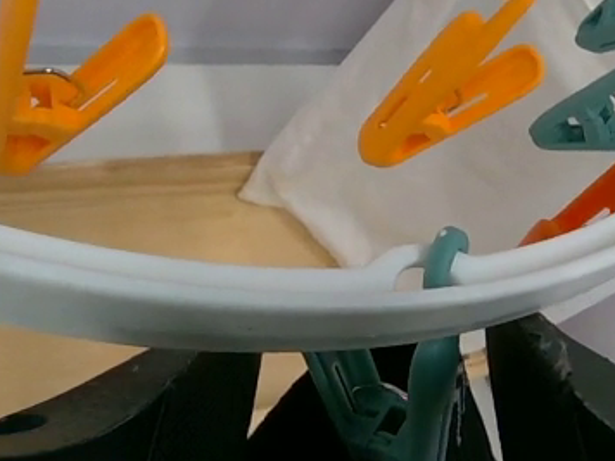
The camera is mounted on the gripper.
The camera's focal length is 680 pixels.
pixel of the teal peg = (398, 418)
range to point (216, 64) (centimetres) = 71.0
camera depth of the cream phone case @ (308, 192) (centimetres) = no cream phone case in view
